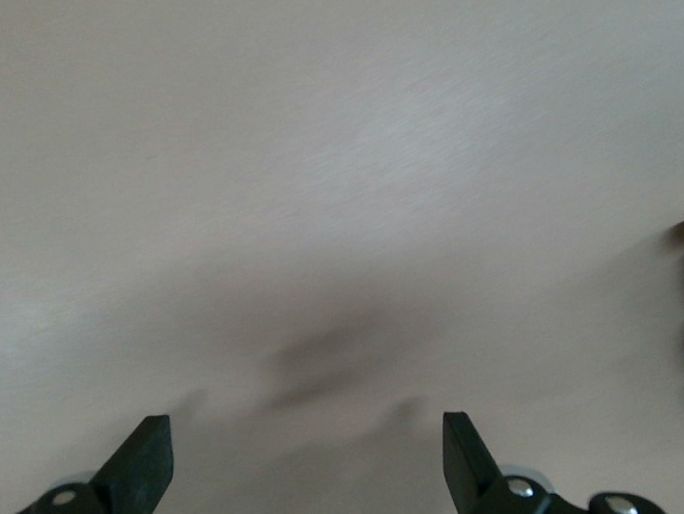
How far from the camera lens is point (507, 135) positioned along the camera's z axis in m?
0.175

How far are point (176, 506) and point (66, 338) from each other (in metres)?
0.079

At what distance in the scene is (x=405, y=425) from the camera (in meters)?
0.180

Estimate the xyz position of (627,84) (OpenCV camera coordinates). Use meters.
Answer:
(0.108, -0.066, 0.174)

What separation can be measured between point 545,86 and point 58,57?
184 mm

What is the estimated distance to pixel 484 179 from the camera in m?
0.176

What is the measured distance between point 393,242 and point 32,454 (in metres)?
0.165

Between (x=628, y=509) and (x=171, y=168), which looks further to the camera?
(x=171, y=168)

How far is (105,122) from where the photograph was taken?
6.80 inches

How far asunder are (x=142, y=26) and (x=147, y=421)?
0.464ft

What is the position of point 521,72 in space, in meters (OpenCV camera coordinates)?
(0.068, -0.070, 0.173)

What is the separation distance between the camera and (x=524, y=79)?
17.4cm

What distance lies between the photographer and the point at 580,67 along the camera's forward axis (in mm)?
174

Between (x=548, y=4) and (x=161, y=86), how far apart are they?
0.490 feet

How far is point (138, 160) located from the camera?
17.4 cm

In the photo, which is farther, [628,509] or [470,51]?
[470,51]

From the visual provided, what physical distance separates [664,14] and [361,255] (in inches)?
5.73

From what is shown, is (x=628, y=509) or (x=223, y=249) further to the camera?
(x=223, y=249)

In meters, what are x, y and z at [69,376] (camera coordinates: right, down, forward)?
(-0.107, 0.047, 0.178)

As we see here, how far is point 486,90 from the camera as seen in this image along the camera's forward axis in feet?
0.570

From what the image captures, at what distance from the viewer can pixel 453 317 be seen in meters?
0.178
